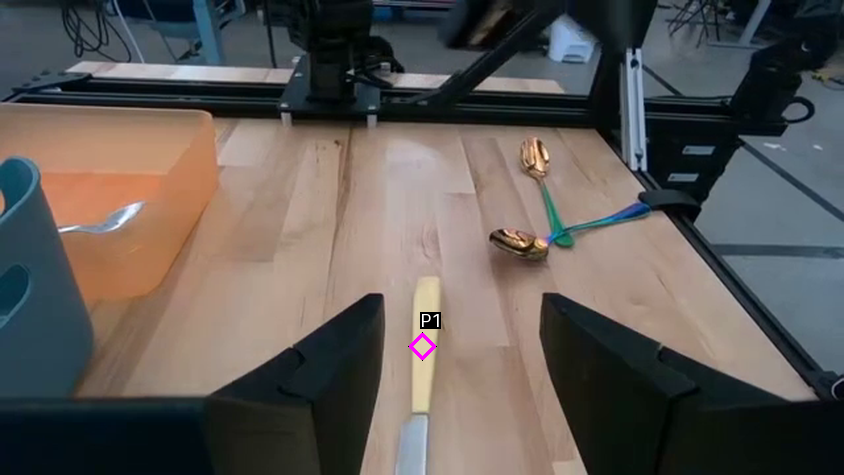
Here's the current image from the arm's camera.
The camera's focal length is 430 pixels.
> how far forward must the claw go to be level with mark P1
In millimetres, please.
150
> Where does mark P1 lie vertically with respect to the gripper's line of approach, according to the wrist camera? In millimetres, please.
down 109
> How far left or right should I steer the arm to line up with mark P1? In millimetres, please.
left 13
